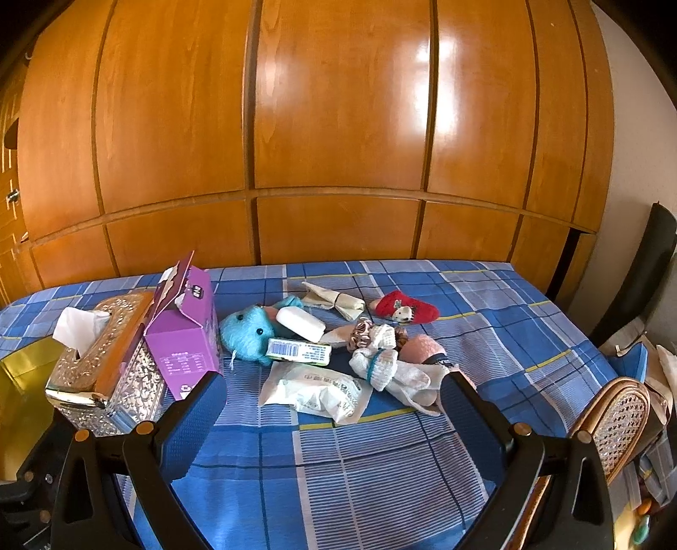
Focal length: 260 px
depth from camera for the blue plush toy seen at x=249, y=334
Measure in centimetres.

30.5 cm.

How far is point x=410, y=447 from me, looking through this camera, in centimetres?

23.0 cm.

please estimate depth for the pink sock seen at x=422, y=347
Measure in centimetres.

31.0 cm.

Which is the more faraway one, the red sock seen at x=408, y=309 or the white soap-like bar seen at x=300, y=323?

The red sock.

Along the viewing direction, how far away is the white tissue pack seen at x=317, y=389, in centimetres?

25.2 cm.

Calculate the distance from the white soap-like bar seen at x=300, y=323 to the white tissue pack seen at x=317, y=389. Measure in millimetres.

82 mm.

